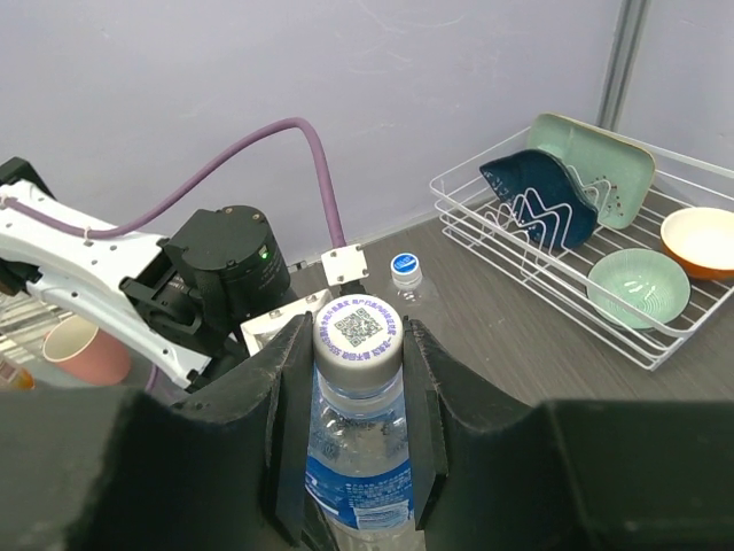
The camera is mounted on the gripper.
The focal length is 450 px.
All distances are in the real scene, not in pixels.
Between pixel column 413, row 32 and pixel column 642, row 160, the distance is 14.7 inches.
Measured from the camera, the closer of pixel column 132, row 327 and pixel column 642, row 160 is pixel column 132, row 327.
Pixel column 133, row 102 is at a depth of 23.3 inches.
